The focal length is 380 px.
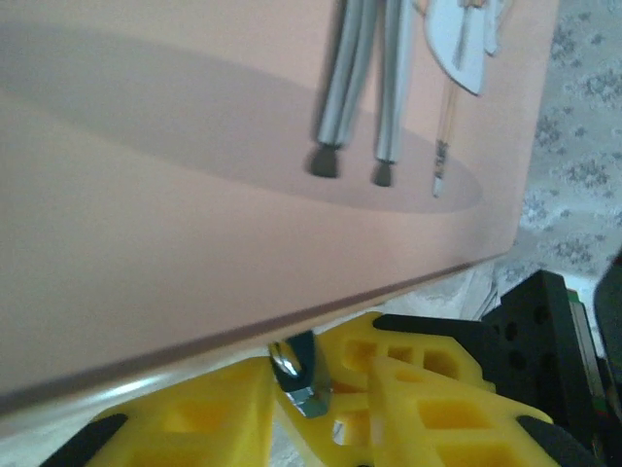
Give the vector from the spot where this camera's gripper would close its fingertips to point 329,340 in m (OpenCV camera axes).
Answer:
(0.003, -0.001, 0.029)

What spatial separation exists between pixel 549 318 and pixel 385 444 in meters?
0.079

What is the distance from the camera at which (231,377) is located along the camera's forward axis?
79 millimetres

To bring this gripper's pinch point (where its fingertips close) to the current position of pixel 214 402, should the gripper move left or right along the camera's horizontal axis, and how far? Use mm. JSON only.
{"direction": "left", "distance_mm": 20}

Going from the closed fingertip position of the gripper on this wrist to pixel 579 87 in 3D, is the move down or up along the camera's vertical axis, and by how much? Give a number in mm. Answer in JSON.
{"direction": "up", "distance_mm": 234}

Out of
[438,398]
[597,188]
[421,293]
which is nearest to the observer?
[438,398]

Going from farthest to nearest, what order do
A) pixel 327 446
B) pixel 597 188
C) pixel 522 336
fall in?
1. pixel 597 188
2. pixel 522 336
3. pixel 327 446

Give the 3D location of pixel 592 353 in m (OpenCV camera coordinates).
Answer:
(0.087, 0.038, 0.119)

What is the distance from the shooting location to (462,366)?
113 millimetres

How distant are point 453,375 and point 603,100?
0.559m

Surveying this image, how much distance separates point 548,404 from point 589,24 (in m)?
0.575

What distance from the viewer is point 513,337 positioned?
134 millimetres

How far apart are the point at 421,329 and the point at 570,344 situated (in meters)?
0.046

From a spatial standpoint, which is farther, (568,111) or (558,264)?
(558,264)

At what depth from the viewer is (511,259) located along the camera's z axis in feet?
2.033

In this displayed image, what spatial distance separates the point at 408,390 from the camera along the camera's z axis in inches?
2.81

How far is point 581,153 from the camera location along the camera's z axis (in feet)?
1.737

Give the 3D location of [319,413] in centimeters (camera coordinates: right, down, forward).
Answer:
(0.1, 4.9, 10.5)

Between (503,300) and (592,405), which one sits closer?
(592,405)

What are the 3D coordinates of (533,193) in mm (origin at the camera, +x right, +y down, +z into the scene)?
(331, -62, 577)

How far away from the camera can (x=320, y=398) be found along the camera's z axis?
100 mm

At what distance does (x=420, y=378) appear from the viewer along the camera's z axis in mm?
77

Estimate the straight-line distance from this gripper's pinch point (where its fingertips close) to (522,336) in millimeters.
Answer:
76

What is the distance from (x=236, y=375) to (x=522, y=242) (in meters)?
0.628

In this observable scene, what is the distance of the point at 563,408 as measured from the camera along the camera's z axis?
0.346 ft

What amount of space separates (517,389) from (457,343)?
0.071 feet
